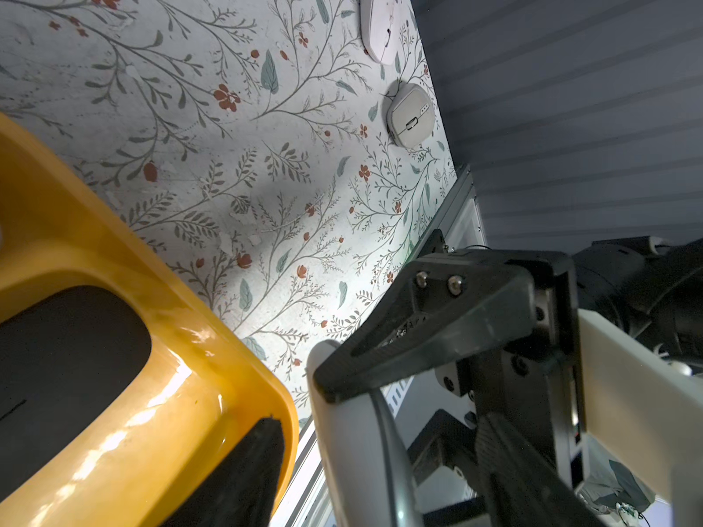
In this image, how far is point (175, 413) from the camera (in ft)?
0.652

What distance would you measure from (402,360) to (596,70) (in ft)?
1.835

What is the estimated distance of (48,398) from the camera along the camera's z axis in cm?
14.2

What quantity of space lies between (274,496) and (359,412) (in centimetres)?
3.6

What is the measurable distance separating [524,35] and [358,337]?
54.7cm

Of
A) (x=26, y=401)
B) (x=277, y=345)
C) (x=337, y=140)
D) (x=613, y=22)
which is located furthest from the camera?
(x=613, y=22)

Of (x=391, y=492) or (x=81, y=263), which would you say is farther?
(x=81, y=263)

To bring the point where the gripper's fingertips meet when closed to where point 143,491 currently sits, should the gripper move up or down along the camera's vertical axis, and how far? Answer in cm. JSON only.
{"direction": "down", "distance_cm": 7.6}

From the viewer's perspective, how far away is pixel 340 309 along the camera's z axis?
1.039 ft

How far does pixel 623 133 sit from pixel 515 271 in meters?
0.545

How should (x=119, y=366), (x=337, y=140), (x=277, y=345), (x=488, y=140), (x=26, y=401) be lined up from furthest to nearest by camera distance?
(x=488, y=140) → (x=337, y=140) → (x=277, y=345) → (x=119, y=366) → (x=26, y=401)

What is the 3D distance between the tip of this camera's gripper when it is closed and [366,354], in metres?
0.023

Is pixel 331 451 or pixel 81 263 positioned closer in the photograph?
pixel 331 451

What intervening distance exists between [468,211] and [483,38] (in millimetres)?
273

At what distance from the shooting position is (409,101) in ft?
1.216

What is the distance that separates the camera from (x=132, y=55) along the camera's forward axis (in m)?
0.187

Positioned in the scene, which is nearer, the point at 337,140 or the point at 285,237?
the point at 285,237

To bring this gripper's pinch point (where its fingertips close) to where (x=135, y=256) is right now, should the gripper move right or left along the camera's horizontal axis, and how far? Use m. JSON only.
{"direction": "left", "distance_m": 0.100}

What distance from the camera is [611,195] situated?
492mm

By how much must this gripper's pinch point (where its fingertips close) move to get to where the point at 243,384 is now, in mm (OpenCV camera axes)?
(-78, 24, 106)

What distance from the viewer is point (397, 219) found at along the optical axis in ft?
1.306

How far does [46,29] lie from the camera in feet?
0.532

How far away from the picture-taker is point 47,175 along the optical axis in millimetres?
117

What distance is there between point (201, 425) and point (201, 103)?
0.682 ft

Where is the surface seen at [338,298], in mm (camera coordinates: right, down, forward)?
(-12, 35, 315)

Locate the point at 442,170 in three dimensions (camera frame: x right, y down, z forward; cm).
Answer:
(15.8, -15.0, 49.8)

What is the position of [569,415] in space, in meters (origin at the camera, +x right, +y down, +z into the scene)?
(0.082, 0.053, 0.104)
